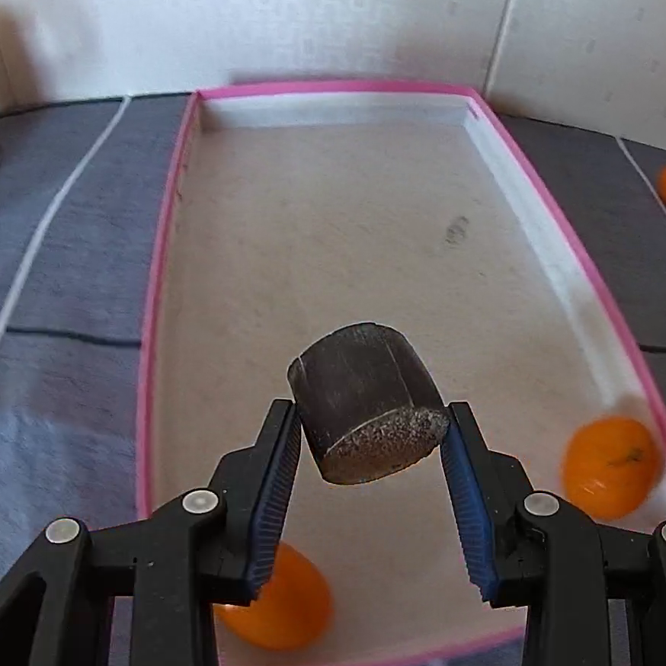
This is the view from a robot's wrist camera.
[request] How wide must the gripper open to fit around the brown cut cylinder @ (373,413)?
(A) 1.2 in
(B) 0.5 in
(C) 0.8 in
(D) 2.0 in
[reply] A
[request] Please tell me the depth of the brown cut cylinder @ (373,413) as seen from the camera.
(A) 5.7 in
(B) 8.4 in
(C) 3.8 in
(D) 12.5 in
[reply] C
